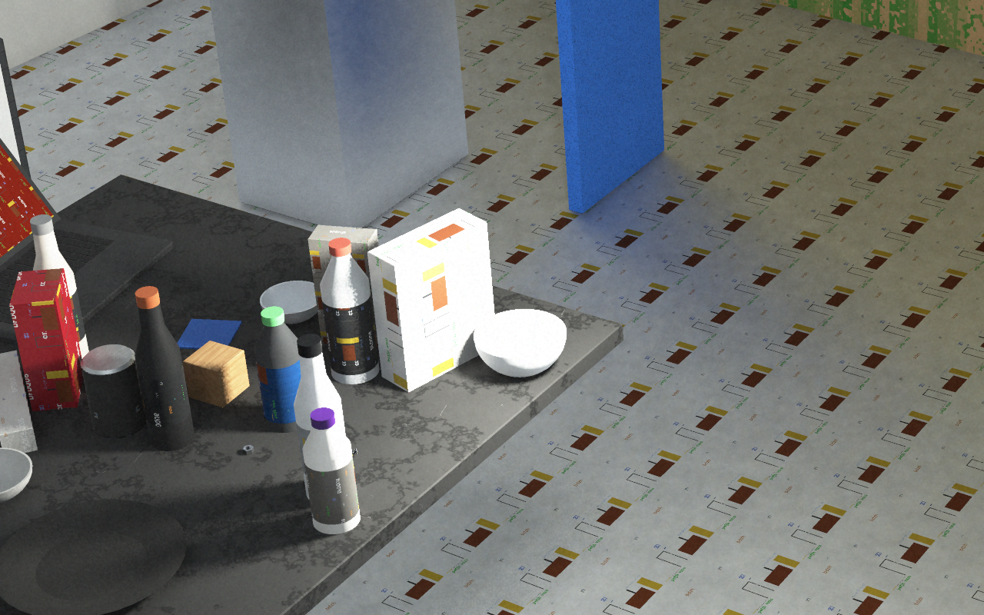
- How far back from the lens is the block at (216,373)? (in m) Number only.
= 3.06
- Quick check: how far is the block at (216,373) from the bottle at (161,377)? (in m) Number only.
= 0.13
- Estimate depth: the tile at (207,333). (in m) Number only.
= 3.26
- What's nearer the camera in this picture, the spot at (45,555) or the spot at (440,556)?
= spot at (45,555)
